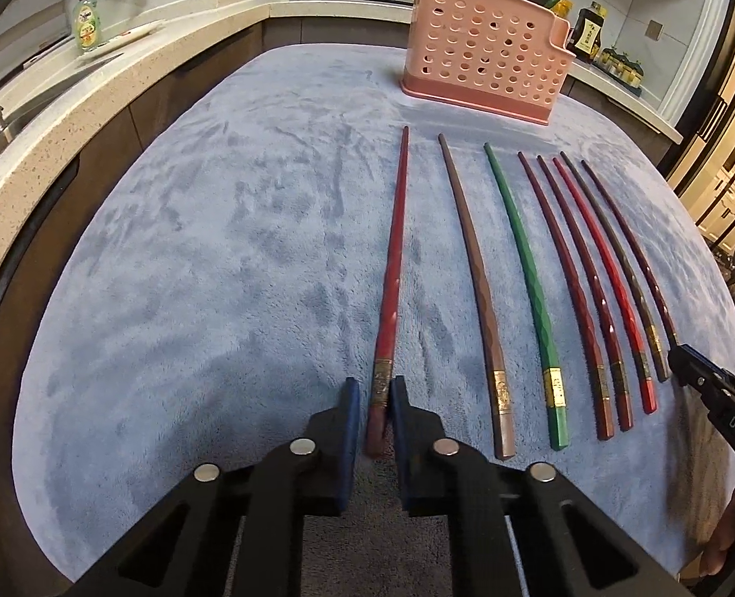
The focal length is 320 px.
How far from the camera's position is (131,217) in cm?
16.6

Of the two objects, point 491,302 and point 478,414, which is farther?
point 491,302

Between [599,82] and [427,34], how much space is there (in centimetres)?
72.6

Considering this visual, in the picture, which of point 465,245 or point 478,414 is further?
point 465,245

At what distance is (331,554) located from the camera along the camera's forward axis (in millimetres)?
90

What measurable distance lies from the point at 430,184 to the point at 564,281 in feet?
0.354

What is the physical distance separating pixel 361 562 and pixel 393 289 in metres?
0.123

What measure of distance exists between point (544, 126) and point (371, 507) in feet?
1.342

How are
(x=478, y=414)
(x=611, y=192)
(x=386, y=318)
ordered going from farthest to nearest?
(x=611, y=192) → (x=386, y=318) → (x=478, y=414)

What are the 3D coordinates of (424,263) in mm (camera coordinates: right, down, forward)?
(30, -19, 164)

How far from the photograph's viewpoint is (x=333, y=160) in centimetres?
20.6

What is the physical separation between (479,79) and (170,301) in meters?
0.343

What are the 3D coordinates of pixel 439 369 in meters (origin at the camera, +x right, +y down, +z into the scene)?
(0.032, 0.031, 0.134)

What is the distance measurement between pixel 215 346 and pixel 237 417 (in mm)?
34

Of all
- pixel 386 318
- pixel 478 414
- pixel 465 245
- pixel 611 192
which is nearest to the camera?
pixel 478 414

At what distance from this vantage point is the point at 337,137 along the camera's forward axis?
22.2 centimetres

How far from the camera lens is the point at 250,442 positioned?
0.110 m

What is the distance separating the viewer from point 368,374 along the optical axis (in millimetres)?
130

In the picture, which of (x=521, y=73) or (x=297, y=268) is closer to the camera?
(x=297, y=268)

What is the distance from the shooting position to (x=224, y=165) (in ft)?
0.644

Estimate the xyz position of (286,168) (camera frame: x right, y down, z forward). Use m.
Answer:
(-0.055, -0.088, 0.197)

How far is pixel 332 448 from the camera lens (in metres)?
0.080

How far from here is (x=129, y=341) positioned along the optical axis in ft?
0.406
